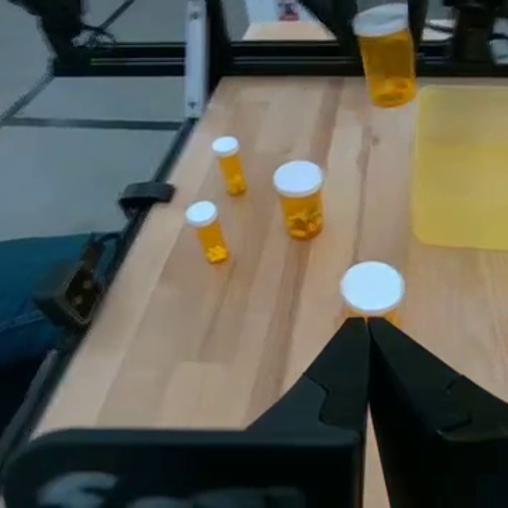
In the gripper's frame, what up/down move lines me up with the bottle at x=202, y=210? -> Move 1.9 inches down.
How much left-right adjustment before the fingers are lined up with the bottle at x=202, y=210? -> From here, 4.5 inches to the left.
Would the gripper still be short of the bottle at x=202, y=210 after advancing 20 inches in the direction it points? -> no
